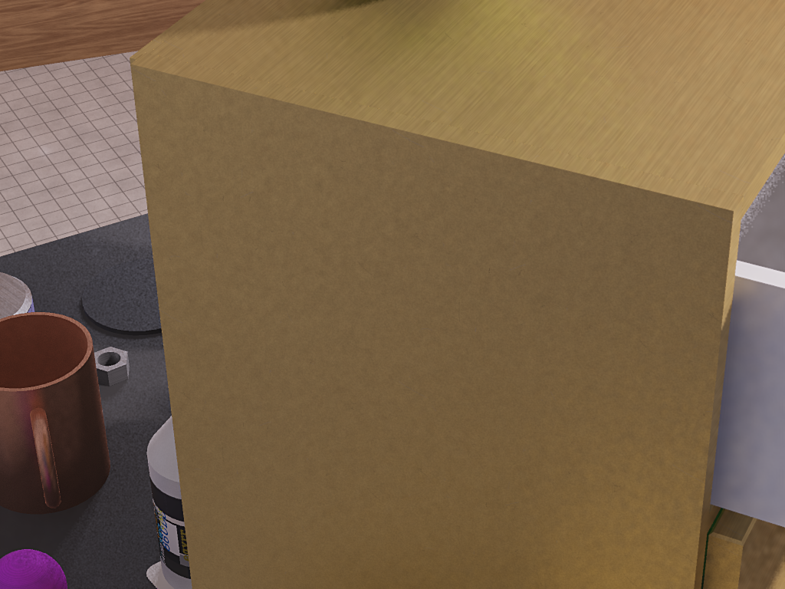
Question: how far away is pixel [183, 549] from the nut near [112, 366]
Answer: 23.1 centimeters

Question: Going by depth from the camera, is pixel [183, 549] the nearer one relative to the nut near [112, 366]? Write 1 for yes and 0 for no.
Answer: 1

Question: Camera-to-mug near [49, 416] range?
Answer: 113.5 centimeters

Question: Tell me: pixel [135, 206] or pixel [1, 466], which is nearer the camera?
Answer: pixel [1, 466]

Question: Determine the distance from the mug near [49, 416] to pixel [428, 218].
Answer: 61.4 centimeters

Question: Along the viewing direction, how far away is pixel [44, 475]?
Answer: 111.3 centimeters

